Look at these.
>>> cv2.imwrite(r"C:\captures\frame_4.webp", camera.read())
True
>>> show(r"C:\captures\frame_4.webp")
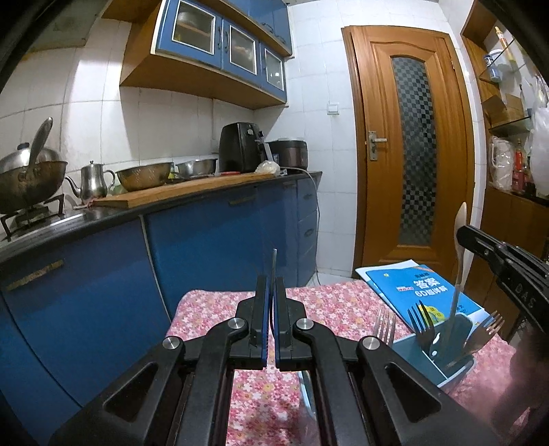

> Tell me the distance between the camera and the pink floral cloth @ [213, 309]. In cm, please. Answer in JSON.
{"value_cm": 36.5}
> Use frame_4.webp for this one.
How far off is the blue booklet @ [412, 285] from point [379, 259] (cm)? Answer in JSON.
{"value_cm": 102.4}
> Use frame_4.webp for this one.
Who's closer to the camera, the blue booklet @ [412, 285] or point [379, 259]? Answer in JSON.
{"value": "blue booklet @ [412, 285]"}
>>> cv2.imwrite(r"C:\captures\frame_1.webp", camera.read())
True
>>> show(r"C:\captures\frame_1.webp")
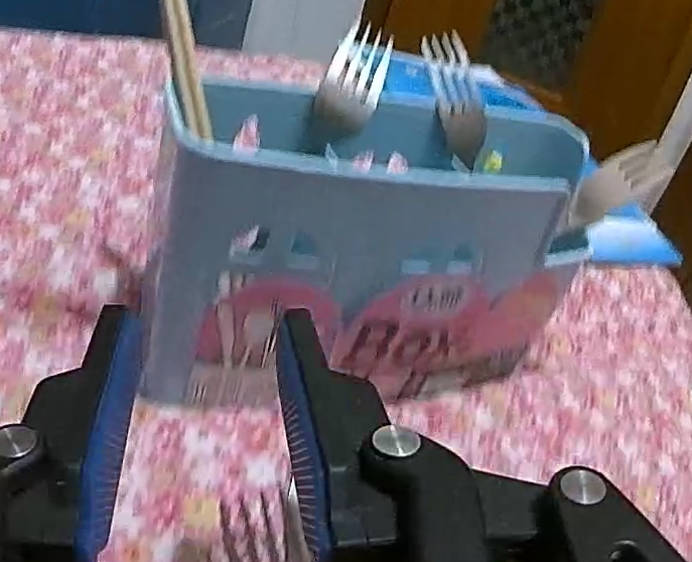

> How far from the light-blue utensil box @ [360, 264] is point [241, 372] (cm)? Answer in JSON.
{"value_cm": 6.3}
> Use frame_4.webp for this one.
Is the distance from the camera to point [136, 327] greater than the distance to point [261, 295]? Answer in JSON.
{"value": true}
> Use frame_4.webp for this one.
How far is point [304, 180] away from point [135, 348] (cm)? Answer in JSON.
{"value_cm": 114.0}
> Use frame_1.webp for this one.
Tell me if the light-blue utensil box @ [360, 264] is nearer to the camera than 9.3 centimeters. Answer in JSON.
{"value": false}
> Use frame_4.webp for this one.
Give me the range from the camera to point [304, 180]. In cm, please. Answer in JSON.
{"value_cm": 121.0}
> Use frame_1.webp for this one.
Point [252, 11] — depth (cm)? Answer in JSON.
{"value_cm": 152.6}
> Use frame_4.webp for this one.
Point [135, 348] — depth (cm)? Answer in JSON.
{"value_cm": 36.9}
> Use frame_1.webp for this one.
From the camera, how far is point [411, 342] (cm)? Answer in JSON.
{"value_cm": 24.5}
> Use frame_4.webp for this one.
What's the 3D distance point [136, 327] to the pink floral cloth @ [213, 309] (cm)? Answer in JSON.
{"value_cm": 22.5}
